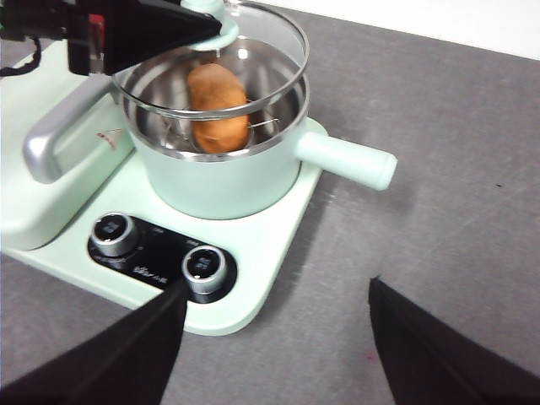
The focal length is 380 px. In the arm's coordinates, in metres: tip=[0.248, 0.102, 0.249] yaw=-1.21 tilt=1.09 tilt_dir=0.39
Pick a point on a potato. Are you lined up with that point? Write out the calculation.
Potato: at (221, 133)
Where the gripper would land, going straight down: below the picture
Error right in the picture ≈ -0.051 m
Error up in the picture ≈ 0.189 m
Picture right, in the arm's axes = (cos(yaw), sin(yaw)) = (cos(-1.21), sin(-1.21)) = (0.353, -0.936)
Picture up, in the arm's axes = (-sin(yaw), cos(yaw)) = (0.936, 0.353)
Move = error right × picture right + error up × picture up = -0.051 × (0.353, -0.936) + 0.189 × (0.936, 0.353) = (0.159, 0.114) m
Goal = tip + move = (0.248, 0.102) + (0.159, 0.114) = (0.407, 0.216) m
Distance to move = √(0.159² + 0.114²) = 0.196 m
Lined up (within 0.02 m)? 0.196 ≥ 0.02, so no
